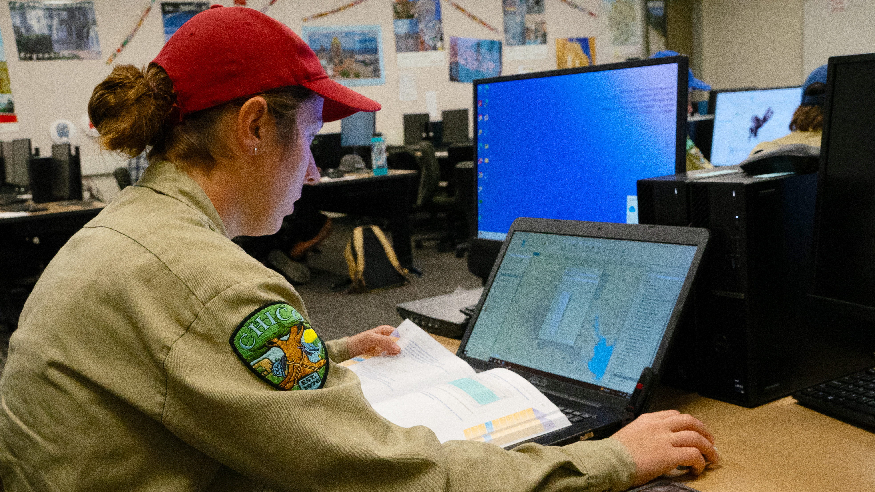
From the viewpoint of this photo, the laptop is 1.51 meters away.
In the real scene, the red baseball cap located at (247, 63) and the open book located at (452, 393) are separated by 0.54 meters, point to point.
The nearer to the camera, of the large computer monitor located at (576, 140) and the black computer tower located at (675, 213), is the black computer tower.
In camera coordinates, the open book has a depth of 1.45 meters.
The depth of the red baseball cap located at (247, 63) is 1.27 meters.
